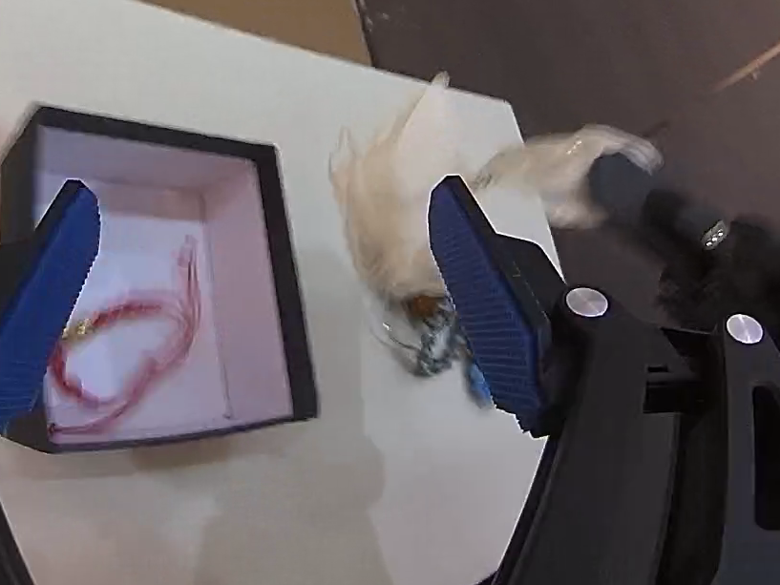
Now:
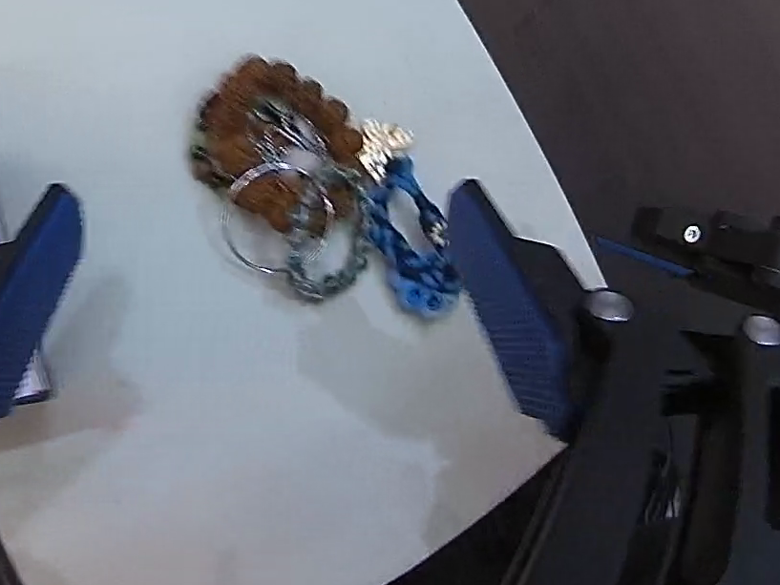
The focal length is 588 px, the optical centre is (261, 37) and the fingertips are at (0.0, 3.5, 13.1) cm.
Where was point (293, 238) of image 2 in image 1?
[427, 323]
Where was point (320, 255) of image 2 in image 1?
[430, 341]
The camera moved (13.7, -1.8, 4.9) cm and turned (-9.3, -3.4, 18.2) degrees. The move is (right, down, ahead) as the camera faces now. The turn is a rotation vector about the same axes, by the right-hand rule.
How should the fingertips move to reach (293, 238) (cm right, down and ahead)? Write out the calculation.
In image 1: (427, 323)
Lens distortion: too large to triangulate
Depth ≈ 26.1 cm
Right of the camera ≈ 1.5 cm
Down from the camera ≈ 9.3 cm
Offset = (right, down, depth) - fingertips = (1.5, 9.3, 26.1) - (0.0, 3.5, 13.1) = (1.5, 5.8, 13.0) cm
Is that point where the fingertips would close? no
